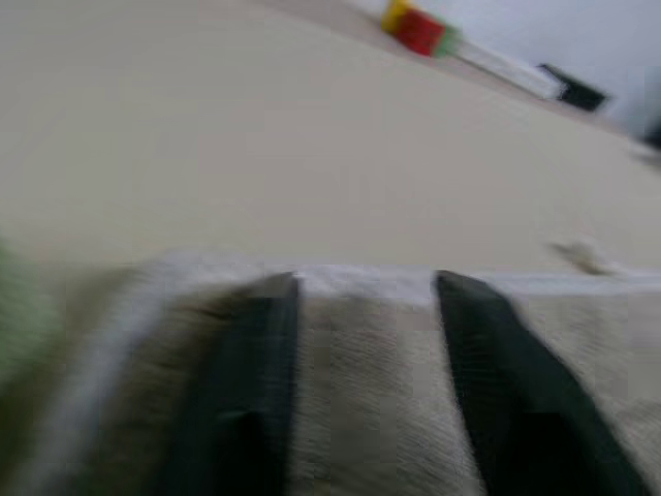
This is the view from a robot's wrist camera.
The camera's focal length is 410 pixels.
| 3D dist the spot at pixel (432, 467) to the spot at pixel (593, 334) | 0.088 meters |
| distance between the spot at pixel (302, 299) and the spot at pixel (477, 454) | 0.050 meters |
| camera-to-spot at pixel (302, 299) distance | 0.101 meters |
